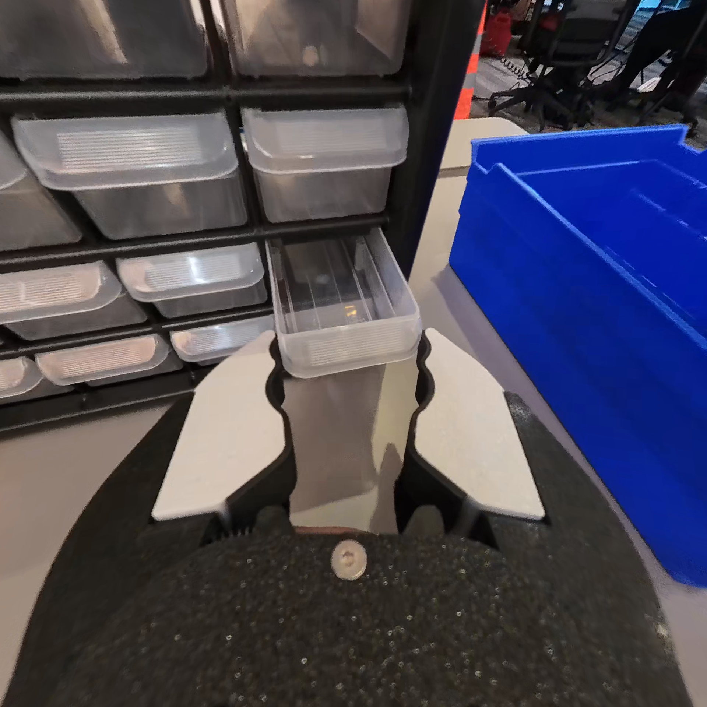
**I need to know: is the spot at pixel (357, 467) over 4 in from the camera? Yes or no?**
Yes.

**Give the 3D distance separating the spot at pixel (91, 343) and the spot at pixel (357, 467). (in inches) Round it.**
6 in.

**What's the range from the camera to the spot at pixel (559, 354) (inches)? Round it.**
7 in.

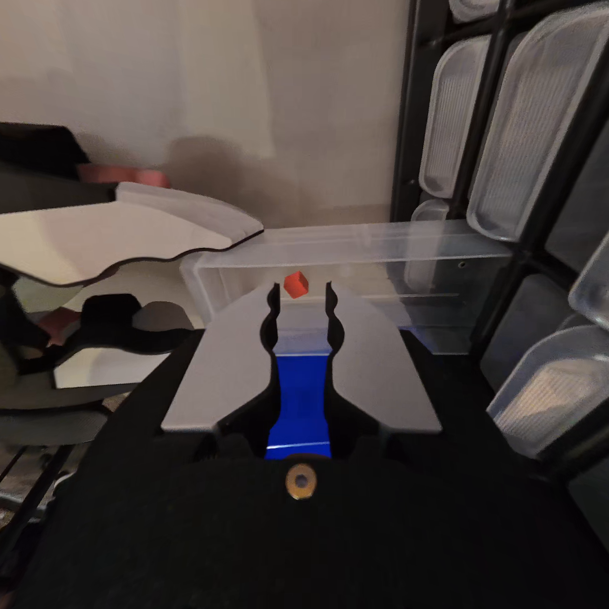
**I need to know: is the spot at pixel (349, 68) over 8 in from the camera? Yes or no?**
No.

**Give the 3D distance separating the spot at pixel (2, 532) and the spot at pixel (306, 519). (in inches) Round it.**
29 in.

**What's the range from the camera to the spot at pixel (259, 140) (inches)? Round it.**
6 in.

